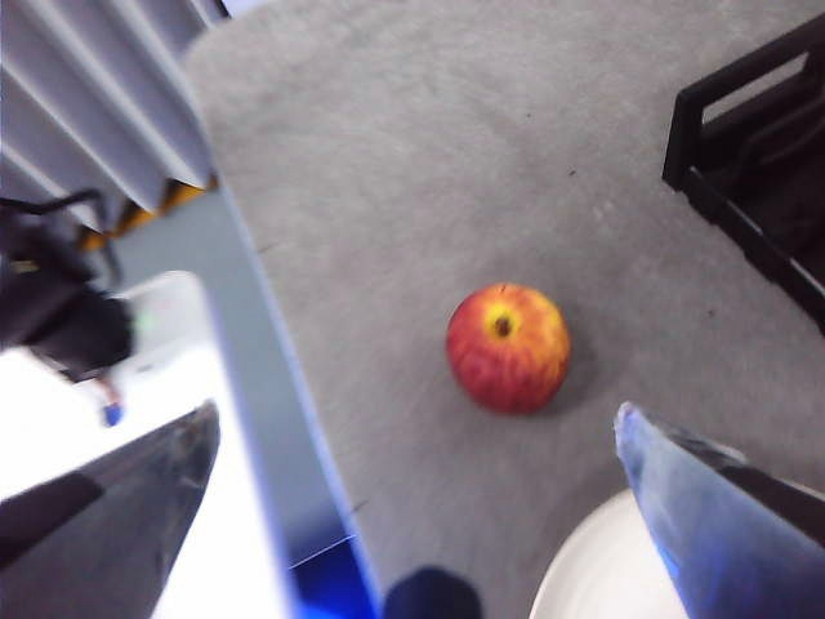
To lose sight of the rack near (761, 194) as quickly as possible by panning, which way should the camera go, right or left?
[A] left
[B] right
=> A
From the camera's view, which side of the gripper is the apple on, right or left?
[A] right
[B] left
=> A
